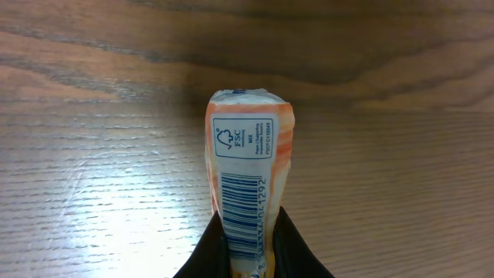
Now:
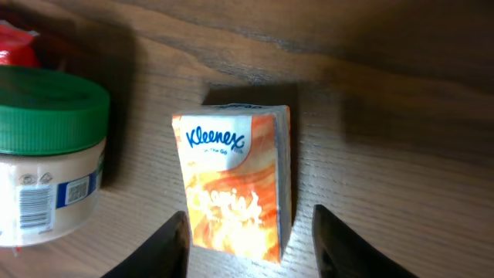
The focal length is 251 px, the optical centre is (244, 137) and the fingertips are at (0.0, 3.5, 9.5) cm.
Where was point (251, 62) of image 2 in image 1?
[115, 75]
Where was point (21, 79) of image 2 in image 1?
out of view
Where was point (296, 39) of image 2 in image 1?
[157, 50]
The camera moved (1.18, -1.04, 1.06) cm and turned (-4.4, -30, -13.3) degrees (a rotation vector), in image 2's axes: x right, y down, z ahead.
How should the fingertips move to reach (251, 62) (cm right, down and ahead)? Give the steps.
In image 1: (115, 75)
Lens distortion: small
Corrected for the turn = (115, 75) rotated by (4.4, 30, 13.3) degrees = (272, 50)
Shift in x = 272 - 251 = 21 px
Pixels from centre = 272 - 244 = 28 px
Depth = (focal length · move right - pixels from centre · move ahead) / shift = (251 · 1.18 - 28 · 1.06) / 21 = (296.18 - 29.68) / 21 = 266.5 / 21 = 12.7 cm
Right of the camera = (x - centre x) · depth / focal length = (251 - 244) · 12.7 / 251 = 0.4 cm
Down from the camera = (y - centre y) · depth / focal length = (62 - 137) · 12.7 / 251 = -3.8 cm
From the fingertips = (right, down, depth) - fingertips = (0.4, -3.8, 12.7) - (0.0, 3.5, 9.5) = (0.4, -7.3, 3.2) cm
Is that point where the fingertips would close? no
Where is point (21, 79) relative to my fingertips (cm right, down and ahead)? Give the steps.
In image 1: out of view, so can't triangulate
Depth by eye ≈ 12.9 cm
Right of the camera ≈ -11.6 cm
Down from the camera ≈ -3.1 cm
From the fingertips = (right, down, depth) - fingertips = (-11.6, -3.1, 12.9) - (0.0, 3.5, 9.5) = (-11.6, -6.6, 3.4) cm
Is that point where the fingertips would close? no
